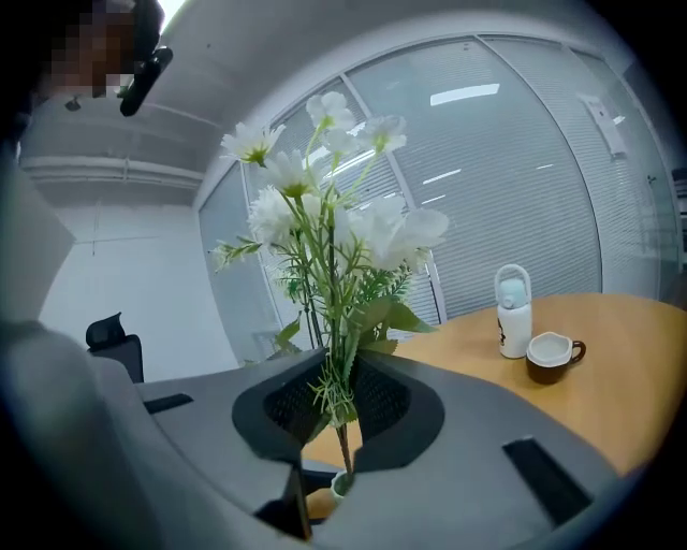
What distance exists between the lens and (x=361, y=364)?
8.5cm

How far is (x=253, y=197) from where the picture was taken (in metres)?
1.13

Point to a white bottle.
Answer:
(514, 313)

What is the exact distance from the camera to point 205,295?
1.58 meters

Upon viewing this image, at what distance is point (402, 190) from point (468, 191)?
0.32 m

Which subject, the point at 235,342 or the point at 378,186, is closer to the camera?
the point at 378,186

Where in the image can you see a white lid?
[550,356]

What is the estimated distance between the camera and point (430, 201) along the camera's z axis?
0.67 m

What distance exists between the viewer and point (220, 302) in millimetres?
1579

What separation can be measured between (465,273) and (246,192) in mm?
1615

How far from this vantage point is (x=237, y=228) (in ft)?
4.16

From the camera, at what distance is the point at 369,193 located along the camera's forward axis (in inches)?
30.92

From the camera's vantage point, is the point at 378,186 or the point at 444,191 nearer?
the point at 444,191

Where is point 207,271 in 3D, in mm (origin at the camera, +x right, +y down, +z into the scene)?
(-1661, -13, 1645)

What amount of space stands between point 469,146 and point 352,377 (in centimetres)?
99.9

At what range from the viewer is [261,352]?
1.38 metres

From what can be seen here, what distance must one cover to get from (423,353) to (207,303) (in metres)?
2.18

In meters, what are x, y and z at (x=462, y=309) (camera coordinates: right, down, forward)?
(0.575, 0.183, 0.677)

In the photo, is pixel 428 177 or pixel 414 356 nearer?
pixel 414 356
